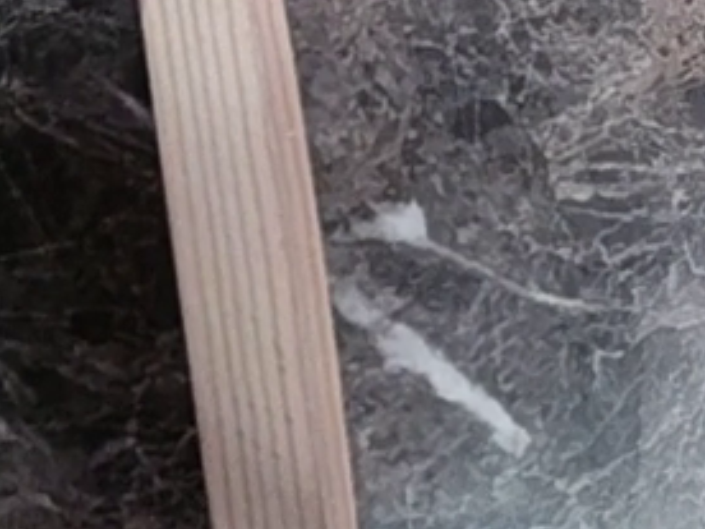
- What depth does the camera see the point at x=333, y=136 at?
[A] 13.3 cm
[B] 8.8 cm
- [A] 13.3 cm
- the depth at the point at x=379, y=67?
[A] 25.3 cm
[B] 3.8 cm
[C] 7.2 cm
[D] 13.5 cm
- [D] 13.5 cm
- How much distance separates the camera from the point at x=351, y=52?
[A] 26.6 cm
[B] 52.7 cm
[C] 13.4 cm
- [C] 13.4 cm
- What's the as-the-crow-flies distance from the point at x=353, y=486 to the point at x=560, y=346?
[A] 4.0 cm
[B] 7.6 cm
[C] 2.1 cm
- [A] 4.0 cm
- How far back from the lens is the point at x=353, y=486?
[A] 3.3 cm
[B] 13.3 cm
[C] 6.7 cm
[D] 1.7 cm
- [B] 13.3 cm
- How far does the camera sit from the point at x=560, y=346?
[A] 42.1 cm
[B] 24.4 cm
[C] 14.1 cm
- [C] 14.1 cm
